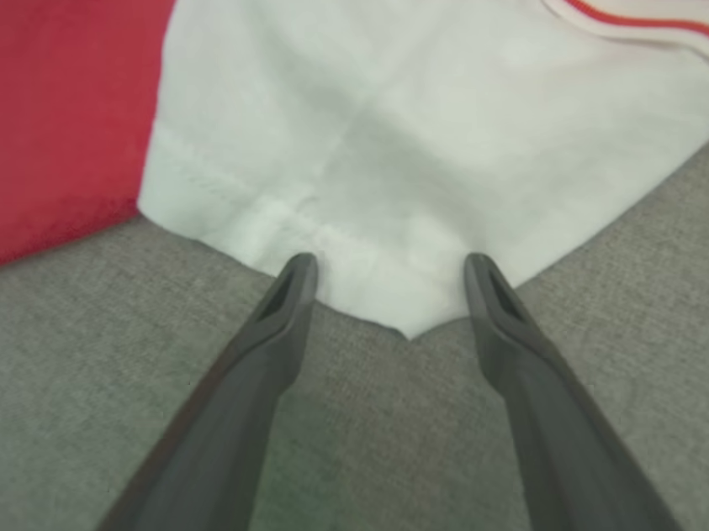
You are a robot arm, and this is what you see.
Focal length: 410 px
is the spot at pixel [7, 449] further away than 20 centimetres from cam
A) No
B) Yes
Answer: A)
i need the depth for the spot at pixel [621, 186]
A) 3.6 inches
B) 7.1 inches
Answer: A)
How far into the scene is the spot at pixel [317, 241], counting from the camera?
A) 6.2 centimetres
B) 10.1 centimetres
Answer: B)
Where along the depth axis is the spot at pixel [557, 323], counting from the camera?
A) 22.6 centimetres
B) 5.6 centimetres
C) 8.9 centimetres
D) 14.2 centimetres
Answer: C)
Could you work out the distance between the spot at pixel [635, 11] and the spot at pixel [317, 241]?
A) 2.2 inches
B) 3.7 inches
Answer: B)
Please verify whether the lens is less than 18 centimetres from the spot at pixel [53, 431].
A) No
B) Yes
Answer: B)
